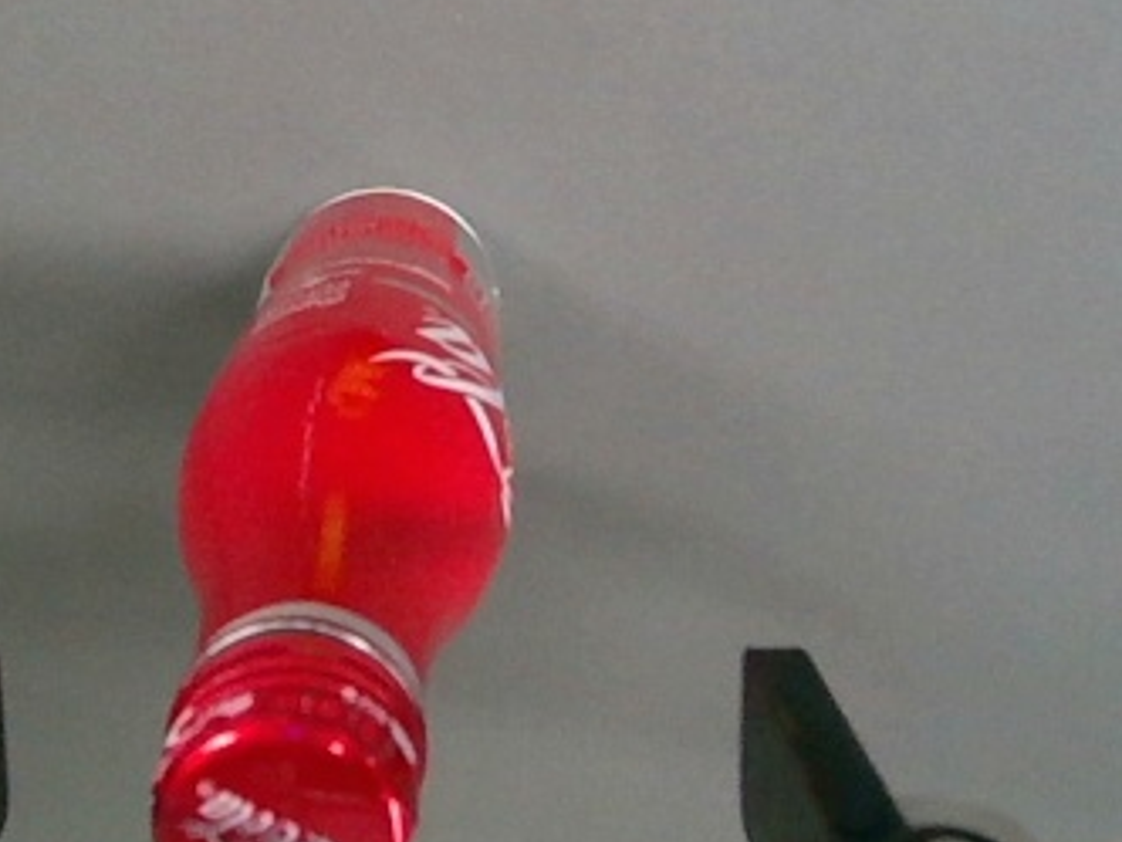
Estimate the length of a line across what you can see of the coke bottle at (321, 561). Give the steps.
Actual size ≈ 3.8 cm
Opposite edges: (184, 550), (487, 576)
Size in the image = √((487 − 184)² + (576 − 550)²) = 304 px
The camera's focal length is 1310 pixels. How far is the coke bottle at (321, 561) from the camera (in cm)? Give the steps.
Distance = focal length × actual size ÷ size in the image = 1310 × 3.8 ÷ 304 = 16.4 cm
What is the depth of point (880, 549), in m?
0.322
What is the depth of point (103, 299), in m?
0.303
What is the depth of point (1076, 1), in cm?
29.1
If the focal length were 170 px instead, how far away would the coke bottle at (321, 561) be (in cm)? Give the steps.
Distance = focal length × actual size ÷ size in the image = 170 × 3.8 ÷ 304 = 2.1 cm
